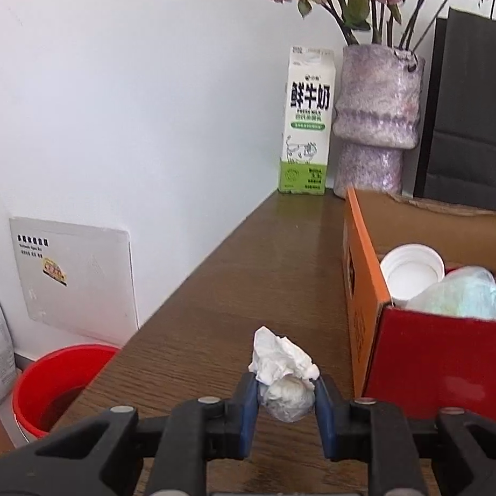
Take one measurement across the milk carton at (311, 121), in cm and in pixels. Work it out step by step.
Physical size ≈ 7.1 cm
Edge pixels: (284, 119), (331, 123)
Apparent size = √((331 − 284)² + (123 − 119)²) = 47 px
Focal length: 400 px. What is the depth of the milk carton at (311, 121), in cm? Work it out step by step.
Distance = focal length × physical size ÷ apparent size = 400 × 7.1 ÷ 47 = 60.4 cm
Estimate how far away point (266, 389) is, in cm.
13.2
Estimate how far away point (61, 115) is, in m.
0.752
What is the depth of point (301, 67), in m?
0.538
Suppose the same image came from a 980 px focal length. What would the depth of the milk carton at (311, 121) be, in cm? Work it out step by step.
Distance = focal length × physical size ÷ apparent size = 980 × 7.1 ÷ 47 = 148.0 cm
